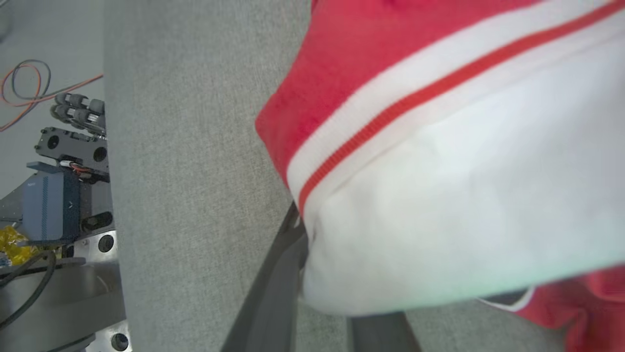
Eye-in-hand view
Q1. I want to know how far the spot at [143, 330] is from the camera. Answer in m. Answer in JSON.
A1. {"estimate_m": 0.134}

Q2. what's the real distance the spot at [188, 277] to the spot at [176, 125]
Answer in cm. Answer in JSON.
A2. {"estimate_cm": 9.1}

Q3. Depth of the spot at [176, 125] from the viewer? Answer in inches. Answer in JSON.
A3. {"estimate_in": 5.8}

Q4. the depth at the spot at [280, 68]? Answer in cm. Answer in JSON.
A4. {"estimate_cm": 13.4}

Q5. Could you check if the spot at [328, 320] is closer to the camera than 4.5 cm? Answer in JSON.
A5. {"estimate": false}

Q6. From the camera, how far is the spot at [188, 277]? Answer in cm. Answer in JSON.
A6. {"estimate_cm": 13.0}

